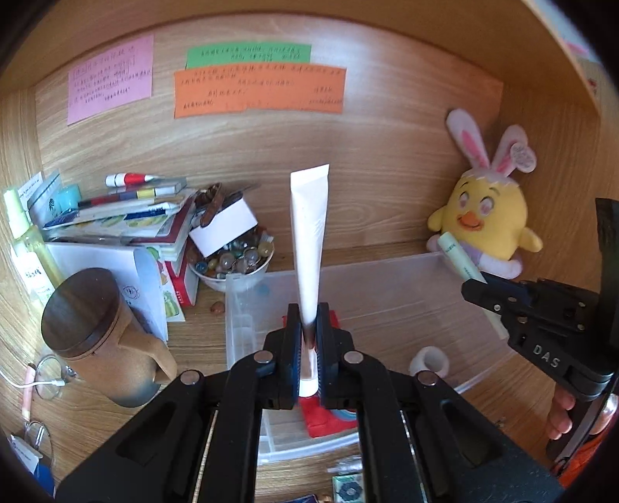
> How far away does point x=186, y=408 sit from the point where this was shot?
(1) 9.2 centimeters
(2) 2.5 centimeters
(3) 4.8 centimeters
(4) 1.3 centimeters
3
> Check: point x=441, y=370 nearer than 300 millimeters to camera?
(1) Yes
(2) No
1
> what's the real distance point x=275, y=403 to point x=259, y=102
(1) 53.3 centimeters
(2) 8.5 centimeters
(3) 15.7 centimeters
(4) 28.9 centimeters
4
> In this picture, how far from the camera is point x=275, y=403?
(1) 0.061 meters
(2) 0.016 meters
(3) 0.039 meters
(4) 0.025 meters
1
